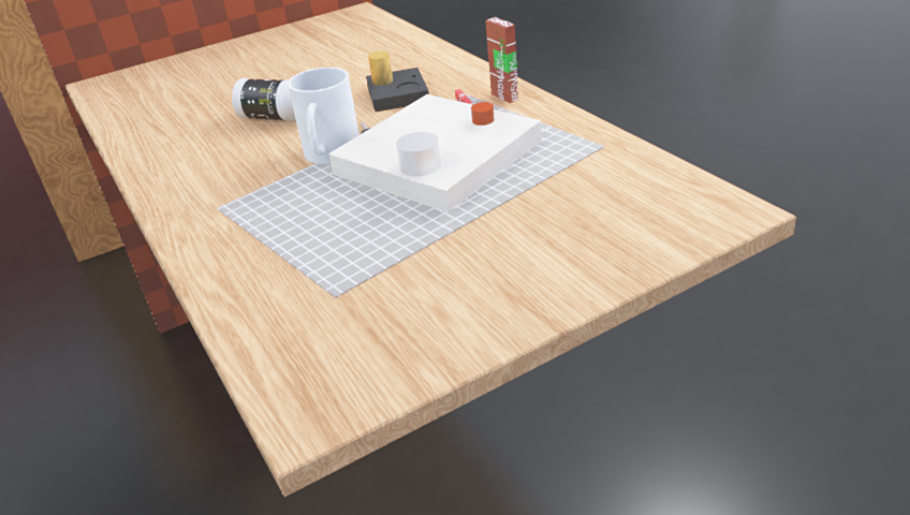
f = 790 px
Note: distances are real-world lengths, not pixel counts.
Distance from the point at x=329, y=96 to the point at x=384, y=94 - 0.197 metres
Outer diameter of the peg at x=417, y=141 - 0.054 metres
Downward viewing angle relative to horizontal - 35°
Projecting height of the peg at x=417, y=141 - 0.035 metres
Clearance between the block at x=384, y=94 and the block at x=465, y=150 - 0.045 metres
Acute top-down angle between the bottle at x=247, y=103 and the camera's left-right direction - 18°
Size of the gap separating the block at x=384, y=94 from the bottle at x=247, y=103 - 0.079 metres
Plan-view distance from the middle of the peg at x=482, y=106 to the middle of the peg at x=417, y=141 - 0.144 metres
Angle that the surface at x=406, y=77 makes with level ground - 2°
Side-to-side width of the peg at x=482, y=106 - 0.032 metres
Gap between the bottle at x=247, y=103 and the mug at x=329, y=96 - 0.063 metres
